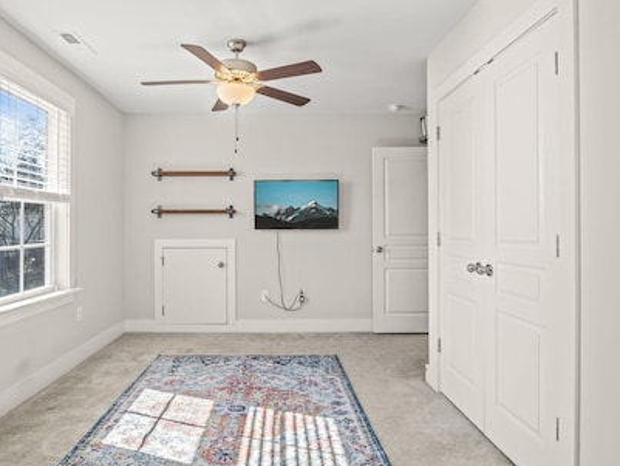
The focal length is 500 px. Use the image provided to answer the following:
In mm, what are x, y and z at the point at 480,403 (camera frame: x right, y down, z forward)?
(970, 984, 3011)

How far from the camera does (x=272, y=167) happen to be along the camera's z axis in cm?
562

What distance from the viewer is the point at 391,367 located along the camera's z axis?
14.1 feet

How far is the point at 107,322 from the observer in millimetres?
4891

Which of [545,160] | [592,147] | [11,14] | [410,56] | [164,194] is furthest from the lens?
[164,194]

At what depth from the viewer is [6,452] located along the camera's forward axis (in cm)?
242

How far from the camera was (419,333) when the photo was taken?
18.6 feet

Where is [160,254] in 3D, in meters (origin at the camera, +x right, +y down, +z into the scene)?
(-1.71, 0.24, 5.49)

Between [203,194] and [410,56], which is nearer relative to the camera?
[410,56]

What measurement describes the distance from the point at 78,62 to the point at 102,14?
3.22 feet

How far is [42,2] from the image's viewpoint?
2719 mm

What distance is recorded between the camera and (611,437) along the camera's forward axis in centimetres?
188

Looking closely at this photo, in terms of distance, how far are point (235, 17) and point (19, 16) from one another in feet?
4.38

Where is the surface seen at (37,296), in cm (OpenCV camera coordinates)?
(-202, 47, 350)

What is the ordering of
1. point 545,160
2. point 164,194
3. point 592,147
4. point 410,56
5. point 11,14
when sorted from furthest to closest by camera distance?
1. point 164,194
2. point 410,56
3. point 11,14
4. point 545,160
5. point 592,147

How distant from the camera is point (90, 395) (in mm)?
3330

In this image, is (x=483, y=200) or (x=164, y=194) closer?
(x=483, y=200)

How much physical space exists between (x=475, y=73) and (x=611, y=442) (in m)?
2.03

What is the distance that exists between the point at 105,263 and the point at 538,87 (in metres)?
4.11

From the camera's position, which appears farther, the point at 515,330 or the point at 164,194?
the point at 164,194

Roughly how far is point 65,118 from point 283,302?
2.99 metres

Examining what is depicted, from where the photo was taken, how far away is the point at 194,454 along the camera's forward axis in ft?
8.22

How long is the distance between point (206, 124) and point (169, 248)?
147cm
